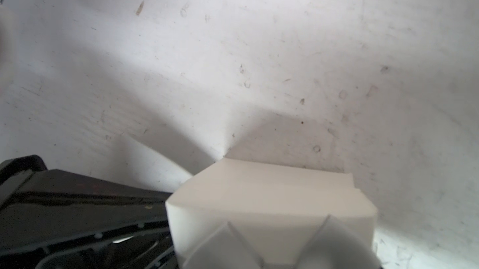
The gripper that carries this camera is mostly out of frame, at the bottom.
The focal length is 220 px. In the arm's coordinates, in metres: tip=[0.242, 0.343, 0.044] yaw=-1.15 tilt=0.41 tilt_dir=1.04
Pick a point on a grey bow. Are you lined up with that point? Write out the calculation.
Grey bow: pixel (279, 264)
Going straight down, the gripper lands at: (273, 257)
Error right in the picture ≈ 0.007 m
Error up in the picture ≈ 0.012 m (measured parallel to the ground, though from here the point appears below the landing spot)
Picture right, in the arm's axes = (cos(yaw), sin(yaw)) = (cos(-1.15), sin(-1.15)) = (0.408, -0.913)
Picture up, in the arm's axes = (-sin(yaw), cos(yaw)) = (0.913, 0.408)
Move = error right × picture right + error up × picture up = 0.007 × (0.408, -0.913) + 0.012 × (0.913, 0.408) = (0.014, -0.001) m
Goal = tip + move = (0.242, 0.343) + (0.014, -0.001) = (0.256, 0.342) m
Length of the move = √(0.014² + (-0.001)²) = 0.014 m
Lined up (within 0.02 m)? 0.014 < 0.02, so yes
